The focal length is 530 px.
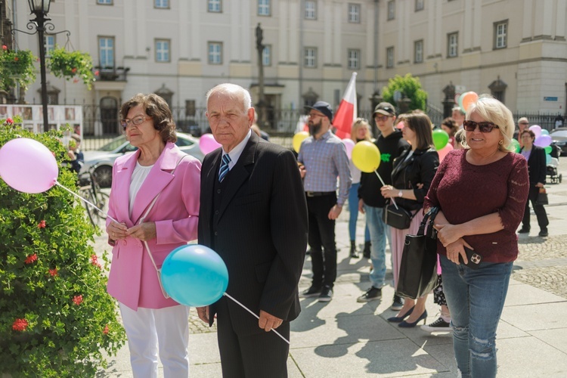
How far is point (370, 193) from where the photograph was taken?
19.2ft

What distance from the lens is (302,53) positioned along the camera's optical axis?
43625 mm

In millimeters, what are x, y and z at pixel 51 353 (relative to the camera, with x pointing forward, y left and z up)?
(3266, 1419, -1004)

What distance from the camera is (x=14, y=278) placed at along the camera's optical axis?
3.16 m

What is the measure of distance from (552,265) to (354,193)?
286 cm

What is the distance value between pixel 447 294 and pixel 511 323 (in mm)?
2027

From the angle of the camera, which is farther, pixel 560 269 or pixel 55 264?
pixel 560 269

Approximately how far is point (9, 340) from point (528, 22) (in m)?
33.2

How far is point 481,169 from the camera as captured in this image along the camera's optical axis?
3072 mm

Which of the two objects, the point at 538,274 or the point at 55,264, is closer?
the point at 55,264

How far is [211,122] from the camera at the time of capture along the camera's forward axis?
271cm

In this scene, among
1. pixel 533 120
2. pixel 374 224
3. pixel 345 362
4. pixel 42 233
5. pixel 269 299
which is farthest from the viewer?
pixel 533 120

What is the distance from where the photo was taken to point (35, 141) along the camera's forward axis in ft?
9.71

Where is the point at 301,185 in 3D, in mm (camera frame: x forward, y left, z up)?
(2721, -90, 17)

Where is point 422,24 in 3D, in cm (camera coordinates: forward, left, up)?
(4022, -1049, 1236)

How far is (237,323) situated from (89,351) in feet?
4.29

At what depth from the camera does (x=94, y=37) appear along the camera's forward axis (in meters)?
37.8

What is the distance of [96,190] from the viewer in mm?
10898

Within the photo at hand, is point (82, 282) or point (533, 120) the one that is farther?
point (533, 120)

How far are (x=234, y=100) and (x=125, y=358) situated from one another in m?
2.62

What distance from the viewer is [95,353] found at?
347 centimetres

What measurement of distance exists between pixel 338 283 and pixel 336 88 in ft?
132

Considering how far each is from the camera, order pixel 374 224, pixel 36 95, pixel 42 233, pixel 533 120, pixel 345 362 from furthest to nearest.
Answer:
1. pixel 36 95
2. pixel 533 120
3. pixel 374 224
4. pixel 345 362
5. pixel 42 233
